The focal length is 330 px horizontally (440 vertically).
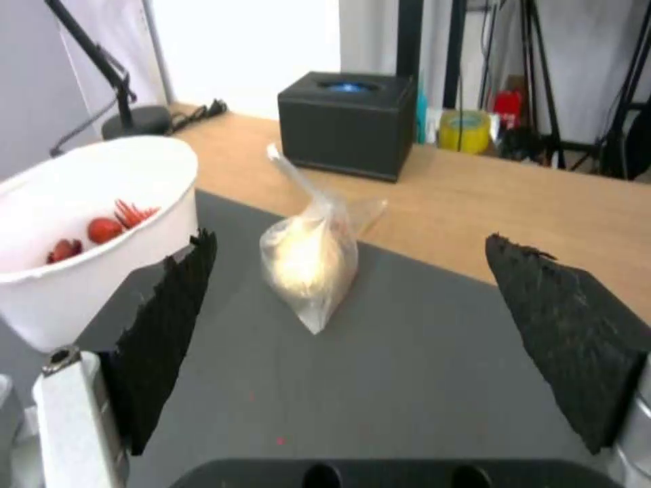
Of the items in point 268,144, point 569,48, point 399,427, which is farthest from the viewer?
point 569,48

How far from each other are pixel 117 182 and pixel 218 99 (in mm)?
452

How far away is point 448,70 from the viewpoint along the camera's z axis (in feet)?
3.805

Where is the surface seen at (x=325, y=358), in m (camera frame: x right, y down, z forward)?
(-0.001, 0.080, 0.303)

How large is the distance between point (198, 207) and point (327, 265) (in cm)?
25.6

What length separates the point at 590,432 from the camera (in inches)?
3.26

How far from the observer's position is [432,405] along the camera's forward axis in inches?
10.54

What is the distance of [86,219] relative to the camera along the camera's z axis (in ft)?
1.438

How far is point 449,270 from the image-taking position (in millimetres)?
371

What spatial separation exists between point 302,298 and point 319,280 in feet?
0.070

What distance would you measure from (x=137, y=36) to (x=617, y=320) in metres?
1.011

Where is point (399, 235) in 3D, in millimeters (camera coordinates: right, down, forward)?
(93, -7, 420)

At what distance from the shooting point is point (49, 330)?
0.986 ft

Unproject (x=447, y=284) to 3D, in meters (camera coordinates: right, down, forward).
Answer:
(0.131, 0.033, 0.356)

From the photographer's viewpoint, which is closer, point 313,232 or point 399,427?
point 399,427

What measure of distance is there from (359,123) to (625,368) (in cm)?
44.7

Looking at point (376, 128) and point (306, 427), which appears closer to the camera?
point (306, 427)

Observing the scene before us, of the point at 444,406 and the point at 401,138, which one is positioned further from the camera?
the point at 401,138

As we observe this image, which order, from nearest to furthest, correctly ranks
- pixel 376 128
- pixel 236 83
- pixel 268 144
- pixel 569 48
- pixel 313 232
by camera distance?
pixel 313 232
pixel 376 128
pixel 268 144
pixel 236 83
pixel 569 48

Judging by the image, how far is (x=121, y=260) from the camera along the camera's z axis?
0.294 m

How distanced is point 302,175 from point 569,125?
2.322 metres

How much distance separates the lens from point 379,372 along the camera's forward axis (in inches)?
11.43

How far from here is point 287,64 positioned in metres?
0.702
